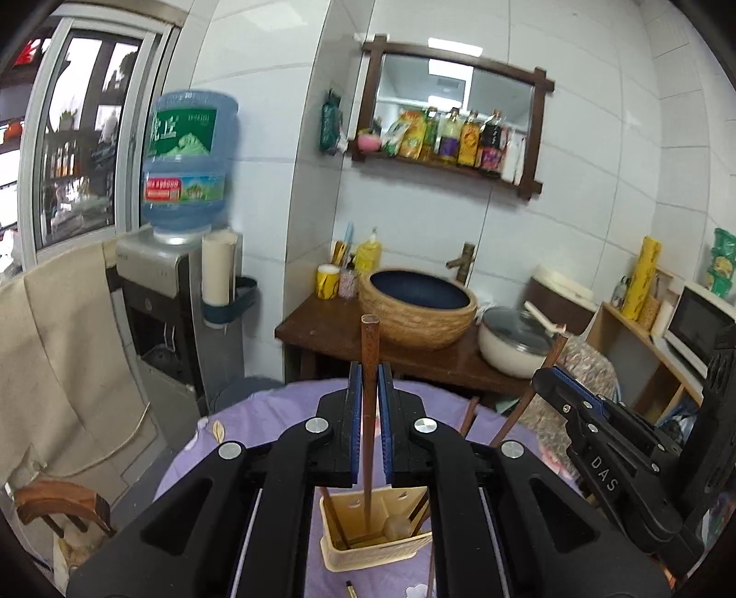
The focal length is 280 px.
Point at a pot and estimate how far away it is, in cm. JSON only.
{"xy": [514, 343], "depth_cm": 68.4}
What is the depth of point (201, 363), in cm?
71.3
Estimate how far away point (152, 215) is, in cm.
56.8
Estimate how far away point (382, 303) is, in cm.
77.5
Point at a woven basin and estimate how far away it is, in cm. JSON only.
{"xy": [422, 310], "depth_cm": 74.4}
